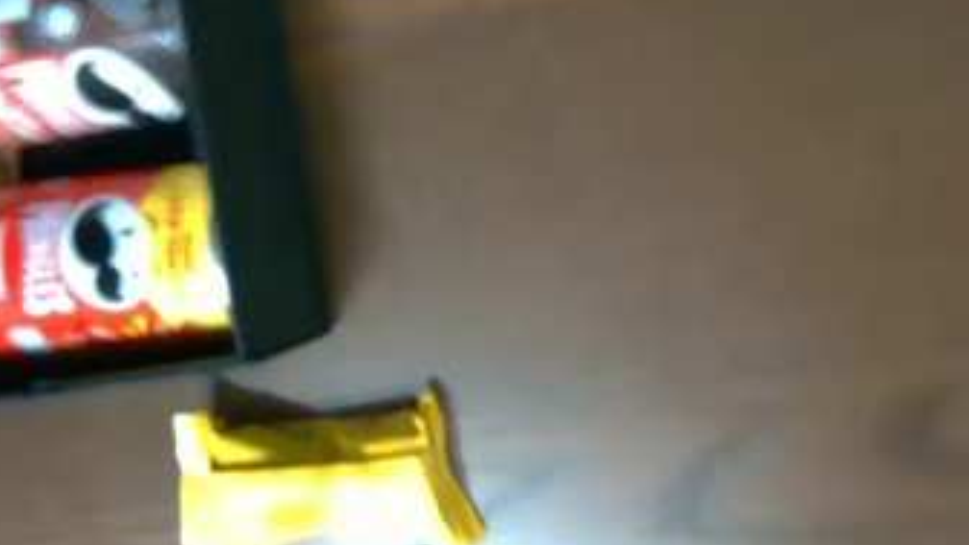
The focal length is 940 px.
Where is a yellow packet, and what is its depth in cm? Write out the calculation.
Pixel: (292, 480)
Opposite edges: (183, 491), (451, 469)
Span in the image = sqrt((451 - 183)**2 + (491 - 469)**2) = 269 px
Real span ~ 10.8 cm
Distance = focal length * real span / span in the image = 940 * 10.8 / 269 = 37.7 cm
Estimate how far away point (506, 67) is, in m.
0.369
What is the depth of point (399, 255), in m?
0.381
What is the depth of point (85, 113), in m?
0.330
